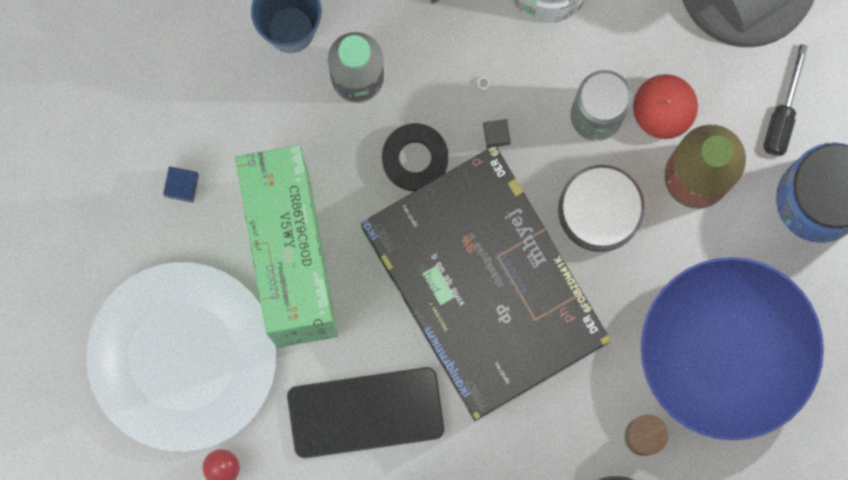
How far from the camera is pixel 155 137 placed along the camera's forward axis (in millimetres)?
2980

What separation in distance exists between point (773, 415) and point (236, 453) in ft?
1.75

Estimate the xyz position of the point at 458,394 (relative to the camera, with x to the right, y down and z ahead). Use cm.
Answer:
(3.4, 15.4, 295.4)

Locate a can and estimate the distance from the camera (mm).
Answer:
[600,105], 2849 mm

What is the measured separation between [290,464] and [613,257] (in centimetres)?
38.3

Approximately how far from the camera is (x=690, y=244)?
297.2 centimetres

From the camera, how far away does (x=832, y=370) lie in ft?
9.71

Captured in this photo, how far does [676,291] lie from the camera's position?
2.93 metres

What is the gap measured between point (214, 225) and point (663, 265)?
17.78 inches

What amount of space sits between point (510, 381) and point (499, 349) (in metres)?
0.03

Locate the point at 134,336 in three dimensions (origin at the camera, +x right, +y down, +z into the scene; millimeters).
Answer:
(-289, 96, 2957)

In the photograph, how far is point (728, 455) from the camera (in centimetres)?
295.2

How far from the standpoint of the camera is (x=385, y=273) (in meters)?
2.97

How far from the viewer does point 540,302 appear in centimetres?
289.8

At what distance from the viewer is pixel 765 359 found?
295.7cm

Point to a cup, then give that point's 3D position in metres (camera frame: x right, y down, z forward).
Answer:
(287, 22), at (-0.137, -0.219, 2.987)
